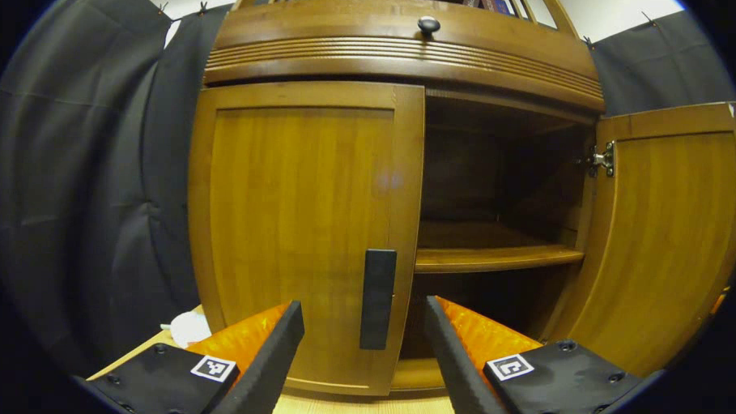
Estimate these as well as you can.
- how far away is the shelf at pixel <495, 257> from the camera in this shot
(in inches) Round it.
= 13
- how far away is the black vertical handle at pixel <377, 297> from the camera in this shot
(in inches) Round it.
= 11
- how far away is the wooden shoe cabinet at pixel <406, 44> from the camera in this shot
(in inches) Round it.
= 10
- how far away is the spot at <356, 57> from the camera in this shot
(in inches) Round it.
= 10
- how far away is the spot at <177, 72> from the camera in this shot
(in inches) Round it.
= 28
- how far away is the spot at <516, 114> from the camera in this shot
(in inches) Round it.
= 13
